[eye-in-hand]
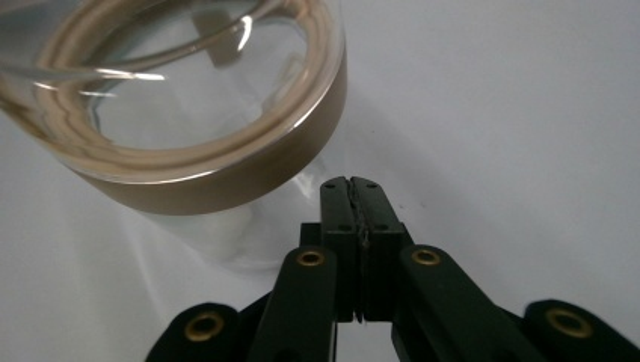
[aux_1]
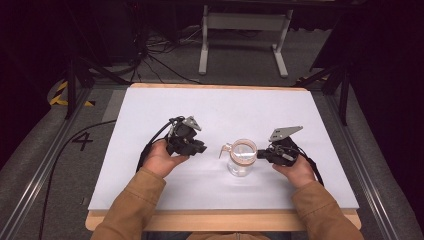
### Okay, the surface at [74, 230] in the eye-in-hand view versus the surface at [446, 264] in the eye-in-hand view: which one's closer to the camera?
It looks like the surface at [446, 264] in the eye-in-hand view is nearer.

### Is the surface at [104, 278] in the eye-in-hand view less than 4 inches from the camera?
no

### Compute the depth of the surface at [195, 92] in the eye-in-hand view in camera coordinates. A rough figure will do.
Somewhere near 8 inches.

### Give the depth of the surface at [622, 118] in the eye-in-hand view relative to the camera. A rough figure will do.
I'd say 7 inches.

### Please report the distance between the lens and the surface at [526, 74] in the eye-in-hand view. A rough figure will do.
7 inches.

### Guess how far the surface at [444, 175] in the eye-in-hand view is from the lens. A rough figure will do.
Depth: 6 inches.

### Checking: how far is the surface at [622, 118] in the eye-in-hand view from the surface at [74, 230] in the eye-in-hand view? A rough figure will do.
I get 11 inches.

